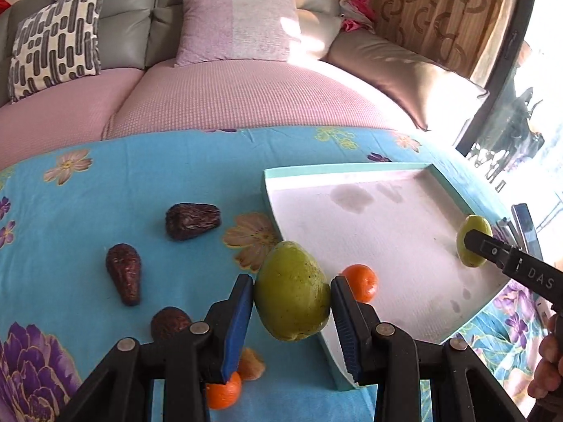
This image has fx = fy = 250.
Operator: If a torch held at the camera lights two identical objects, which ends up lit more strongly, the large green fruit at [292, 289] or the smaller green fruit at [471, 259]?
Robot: the large green fruit
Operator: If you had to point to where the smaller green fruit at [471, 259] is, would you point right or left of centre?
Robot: right
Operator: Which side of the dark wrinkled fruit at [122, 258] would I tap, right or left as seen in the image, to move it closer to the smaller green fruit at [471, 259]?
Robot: left
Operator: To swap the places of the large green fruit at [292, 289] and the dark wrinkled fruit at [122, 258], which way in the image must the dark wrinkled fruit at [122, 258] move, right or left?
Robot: right
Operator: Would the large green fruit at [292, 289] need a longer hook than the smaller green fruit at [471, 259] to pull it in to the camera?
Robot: no
